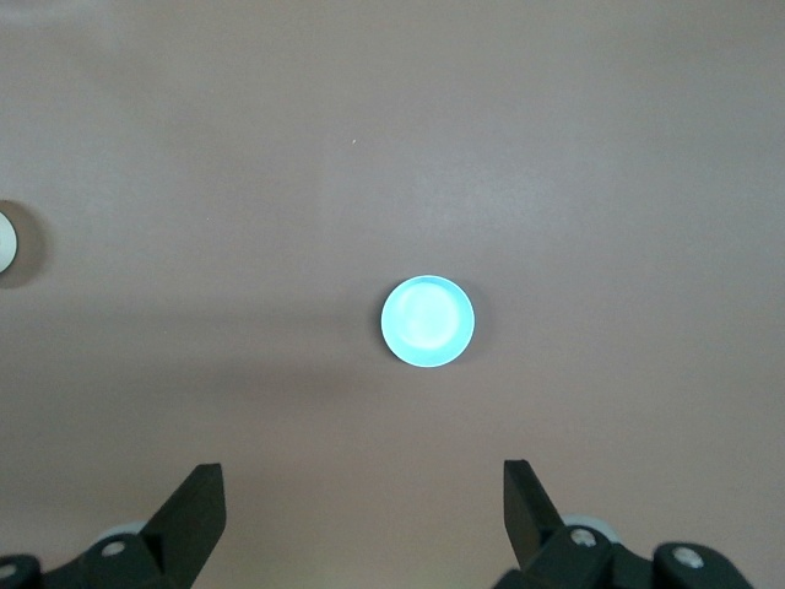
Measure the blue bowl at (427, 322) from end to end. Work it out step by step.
True size ≈ 12.5 cm
Edges: (380, 321), (475, 321)
Apparent size = 475 - 380 = 95 px
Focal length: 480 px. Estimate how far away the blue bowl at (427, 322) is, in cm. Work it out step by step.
Depth = focal length * true size / apparent size = 480 * 12.5 / 95 = 63.2 cm
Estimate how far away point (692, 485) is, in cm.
68.9
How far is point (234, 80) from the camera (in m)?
0.62
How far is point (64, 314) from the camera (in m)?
0.66
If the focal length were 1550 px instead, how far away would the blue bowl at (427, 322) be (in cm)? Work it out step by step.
Depth = focal length * true size / apparent size = 1550 * 12.5 / 95 = 203.9 cm
